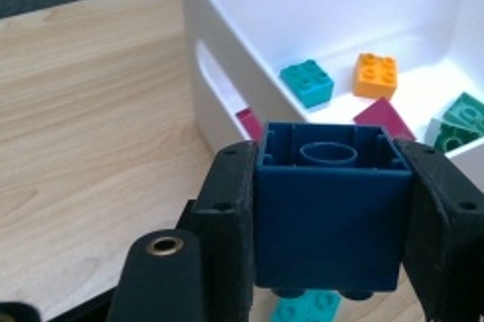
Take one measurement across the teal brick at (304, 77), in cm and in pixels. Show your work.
Actual size ≈ 3.9 cm
Edge pixels: (294, 64), (325, 102)
Size in pixels = sqrt((325 - 294)^2 + (102 - 64)^2) = 49 px
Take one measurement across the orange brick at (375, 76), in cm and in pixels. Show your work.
Actual size ≈ 3.4 cm
Edge pixels: (354, 74), (397, 79)
Size in pixels = sqrt((397 - 354)^2 + (79 - 74)^2) = 43 px
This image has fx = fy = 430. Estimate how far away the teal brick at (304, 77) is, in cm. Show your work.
Distance = focal length * actual size / size in pixels = 430 * 3.9 / 49 = 34.2 cm
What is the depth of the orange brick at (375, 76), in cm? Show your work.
Distance = focal length * actual size / size in pixels = 430 * 3.4 / 43 = 34.0 cm
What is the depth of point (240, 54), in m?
0.173
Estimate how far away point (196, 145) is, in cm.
31.4
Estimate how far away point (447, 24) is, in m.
0.385
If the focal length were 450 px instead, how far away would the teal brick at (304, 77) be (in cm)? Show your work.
Distance = focal length * actual size / size in pixels = 450 * 3.9 / 49 = 35.8 cm
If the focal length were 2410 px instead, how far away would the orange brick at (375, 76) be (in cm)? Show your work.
Distance = focal length * actual size / size in pixels = 2410 * 3.4 / 43 = 190.6 cm
